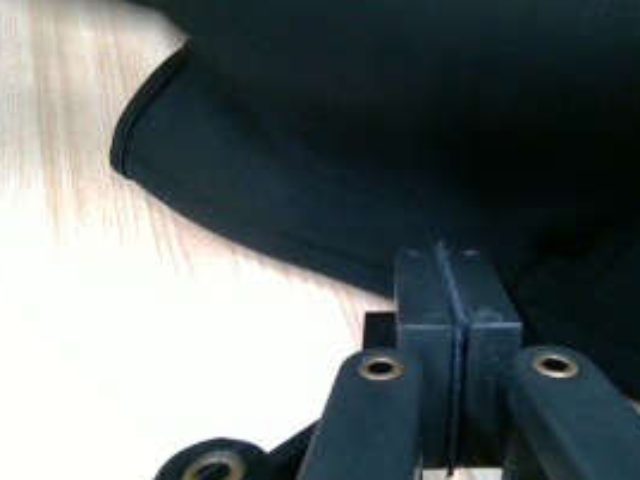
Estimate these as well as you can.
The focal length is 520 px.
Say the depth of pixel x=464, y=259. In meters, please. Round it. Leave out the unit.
0.09
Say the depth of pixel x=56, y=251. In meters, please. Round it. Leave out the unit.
0.15
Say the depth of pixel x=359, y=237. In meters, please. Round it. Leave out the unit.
0.12
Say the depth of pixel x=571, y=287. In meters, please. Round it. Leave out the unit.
0.11
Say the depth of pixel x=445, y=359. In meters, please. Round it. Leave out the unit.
0.07
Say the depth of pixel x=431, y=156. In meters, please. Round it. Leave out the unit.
0.14
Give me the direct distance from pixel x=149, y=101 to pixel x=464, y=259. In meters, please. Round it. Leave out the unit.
0.12
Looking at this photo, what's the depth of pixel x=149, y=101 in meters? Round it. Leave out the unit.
0.17
